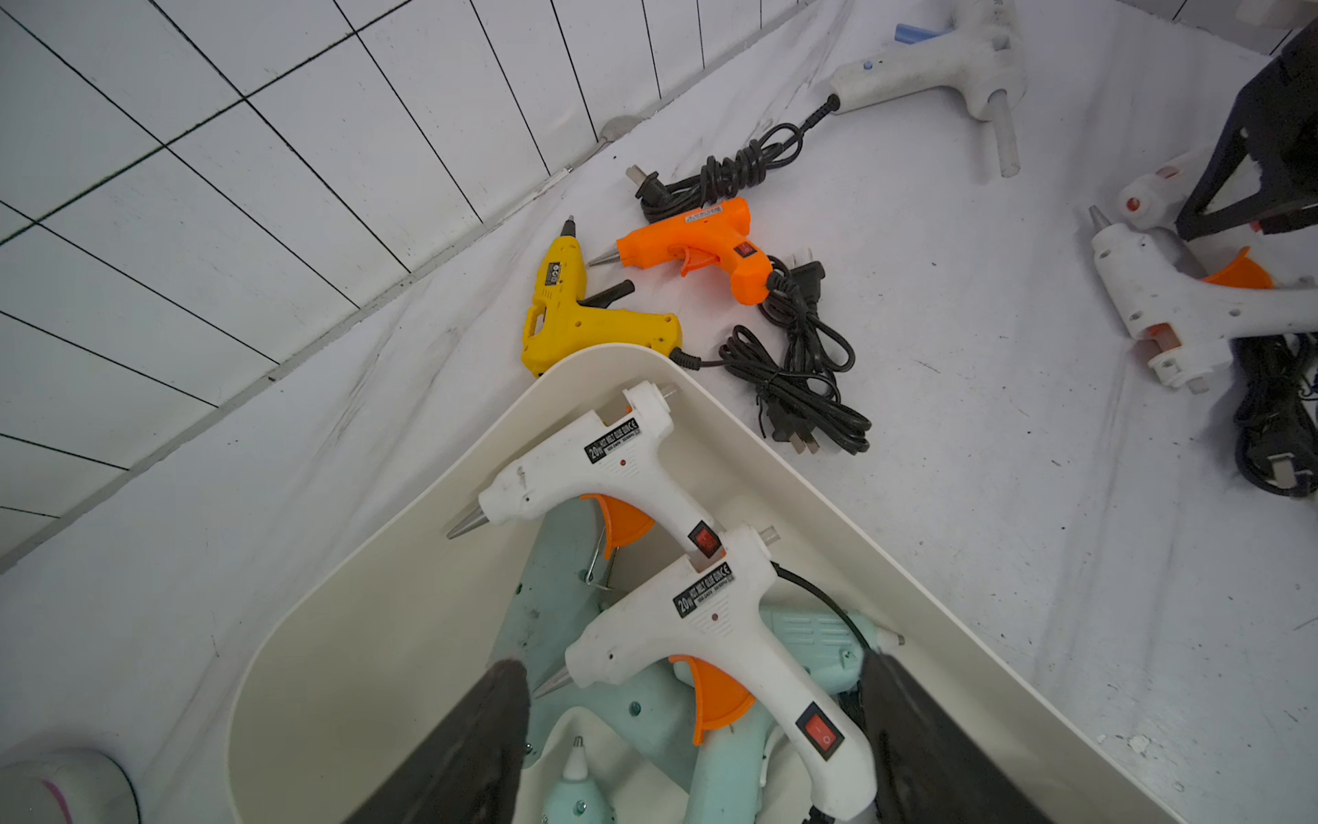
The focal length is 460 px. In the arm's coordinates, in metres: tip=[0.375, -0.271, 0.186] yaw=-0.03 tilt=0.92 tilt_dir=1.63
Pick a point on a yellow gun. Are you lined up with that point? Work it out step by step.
Yellow gun: at (570, 321)
Where the gripper would land, going straight down: (708, 661)
Error right in the image ≈ -0.089 m
Error up in the image ≈ 0.190 m
Image right, in the arm's axes = (cos(yaw), sin(yaw)) = (cos(-0.03), sin(-0.03)) = (1.000, -0.030)
Image up, in the arm's axes = (-sin(yaw), cos(yaw)) = (0.030, 1.000)
Move = error right × image right + error up × image up = -0.089 × (1.000, -0.030) + 0.190 × (0.030, 1.000) = (-0.083, 0.193) m
New position = tip + move = (0.375, -0.271) + (-0.083, 0.193) = (0.292, -0.078) m
Length of the move = √((-0.083)² + 0.193²) = 0.210 m
Lined up (within 0.02 m)? 0.210 ≥ 0.02, so no
